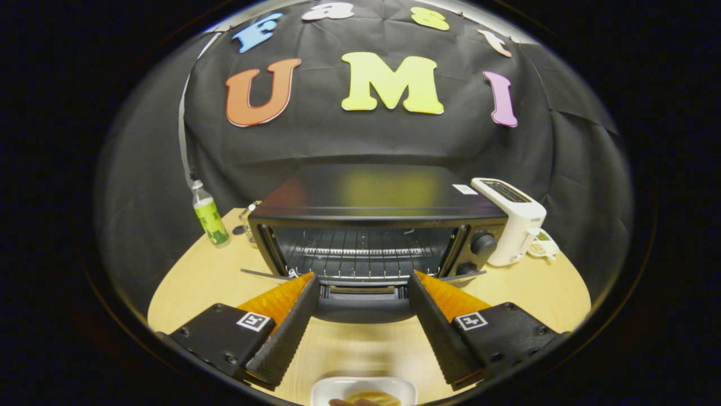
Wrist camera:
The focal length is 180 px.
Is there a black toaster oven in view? yep
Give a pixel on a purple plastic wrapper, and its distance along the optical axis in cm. no purple plastic wrapper in this image
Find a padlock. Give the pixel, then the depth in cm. no padlock visible
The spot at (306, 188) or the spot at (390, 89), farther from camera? spot at (390, 89)
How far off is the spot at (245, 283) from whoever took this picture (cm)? 27.9
